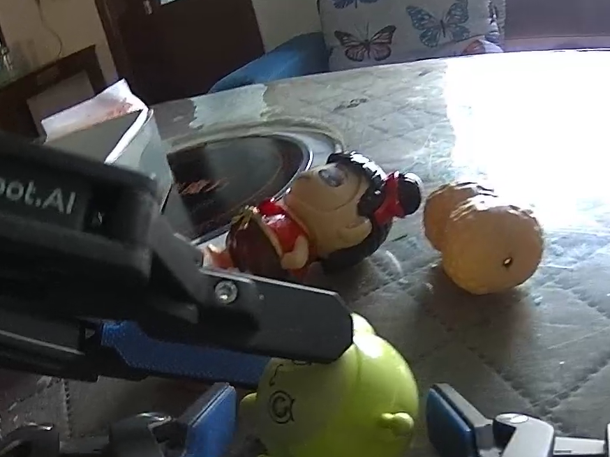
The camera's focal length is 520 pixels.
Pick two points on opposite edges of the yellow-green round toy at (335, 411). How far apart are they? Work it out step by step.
True span ~ 4.3 cm
Edge pixels: (266, 449), (410, 372)
Apparent span = sqrt((410 - 266)**2 + (449 - 372)**2) = 163 px
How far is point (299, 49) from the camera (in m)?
1.668
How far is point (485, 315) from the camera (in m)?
0.212
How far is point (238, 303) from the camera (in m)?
0.115
